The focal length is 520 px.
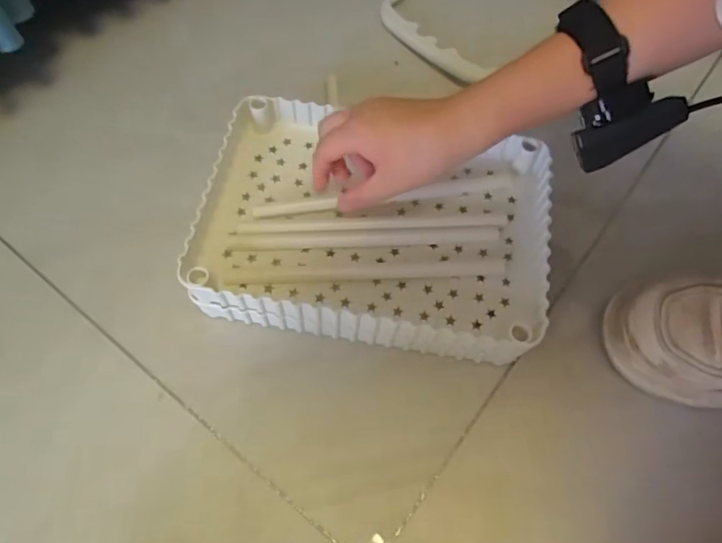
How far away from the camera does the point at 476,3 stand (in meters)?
0.638

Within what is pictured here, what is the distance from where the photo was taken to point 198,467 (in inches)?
15.85

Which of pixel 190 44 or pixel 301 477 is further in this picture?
pixel 190 44

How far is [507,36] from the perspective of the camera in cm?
60.3

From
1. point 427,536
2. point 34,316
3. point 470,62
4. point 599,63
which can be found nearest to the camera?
point 599,63

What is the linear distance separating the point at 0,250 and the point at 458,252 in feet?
1.369

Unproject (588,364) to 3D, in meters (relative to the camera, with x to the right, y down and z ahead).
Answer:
(0.192, 0.078, 0.437)

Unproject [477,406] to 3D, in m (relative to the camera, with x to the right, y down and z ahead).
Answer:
(0.095, 0.109, 0.421)

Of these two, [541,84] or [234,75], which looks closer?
[541,84]

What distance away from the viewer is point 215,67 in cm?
59.3

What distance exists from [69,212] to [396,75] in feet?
1.201

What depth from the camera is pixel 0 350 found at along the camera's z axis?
438 mm

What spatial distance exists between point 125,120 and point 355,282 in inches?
12.60

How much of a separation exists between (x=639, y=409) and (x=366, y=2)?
1.788 feet

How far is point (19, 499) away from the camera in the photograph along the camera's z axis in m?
0.393

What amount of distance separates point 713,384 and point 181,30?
64.6cm

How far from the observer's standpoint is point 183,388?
1.395ft

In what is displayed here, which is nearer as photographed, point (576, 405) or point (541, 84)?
point (541, 84)

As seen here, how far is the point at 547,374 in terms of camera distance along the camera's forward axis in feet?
1.418

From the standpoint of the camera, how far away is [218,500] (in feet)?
1.293

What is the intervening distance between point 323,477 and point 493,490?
0.431 feet

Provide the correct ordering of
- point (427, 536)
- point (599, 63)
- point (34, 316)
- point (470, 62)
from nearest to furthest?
point (599, 63) → point (427, 536) → point (34, 316) → point (470, 62)

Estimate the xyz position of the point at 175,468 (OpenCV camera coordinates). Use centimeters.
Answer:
(-14.4, 15.3, 40.3)
